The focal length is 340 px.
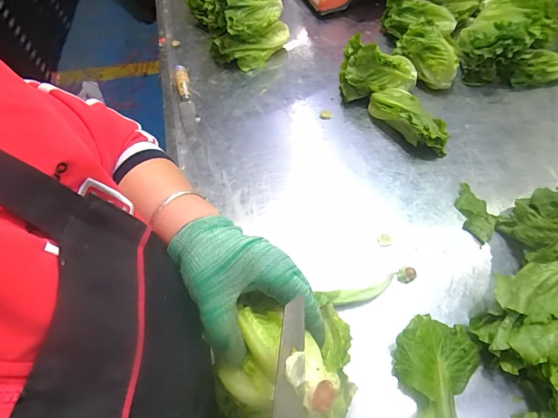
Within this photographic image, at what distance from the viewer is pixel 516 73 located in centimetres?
69.4

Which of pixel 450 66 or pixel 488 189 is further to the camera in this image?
pixel 450 66

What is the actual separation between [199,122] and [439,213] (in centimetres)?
47.3

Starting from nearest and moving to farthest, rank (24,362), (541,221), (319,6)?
1. (24,362)
2. (541,221)
3. (319,6)

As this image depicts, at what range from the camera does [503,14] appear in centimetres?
73.4

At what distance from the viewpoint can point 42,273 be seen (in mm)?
184

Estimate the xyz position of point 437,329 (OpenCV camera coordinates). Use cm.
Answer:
(20.5, 15.5, 42.0)

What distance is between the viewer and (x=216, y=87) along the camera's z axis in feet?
2.423

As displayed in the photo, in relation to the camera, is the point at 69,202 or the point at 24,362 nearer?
the point at 24,362

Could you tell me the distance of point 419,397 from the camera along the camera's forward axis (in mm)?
380

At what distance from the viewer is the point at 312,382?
21.8 cm

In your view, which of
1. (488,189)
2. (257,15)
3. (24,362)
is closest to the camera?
(24,362)

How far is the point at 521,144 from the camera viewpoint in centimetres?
61.8

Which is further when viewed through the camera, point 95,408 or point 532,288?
point 532,288

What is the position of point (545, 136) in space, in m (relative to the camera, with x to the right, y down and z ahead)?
(0.525, -0.143, 0.622)

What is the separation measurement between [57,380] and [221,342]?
0.092m

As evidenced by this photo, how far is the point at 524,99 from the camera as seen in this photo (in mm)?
691

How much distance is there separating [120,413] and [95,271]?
79 millimetres

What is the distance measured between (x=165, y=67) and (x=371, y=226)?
54.1 centimetres

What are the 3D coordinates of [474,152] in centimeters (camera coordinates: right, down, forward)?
(36.9, -10.7, 60.7)

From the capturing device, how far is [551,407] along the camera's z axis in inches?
13.73

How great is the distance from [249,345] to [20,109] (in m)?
0.203

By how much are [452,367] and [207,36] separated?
90.0 cm
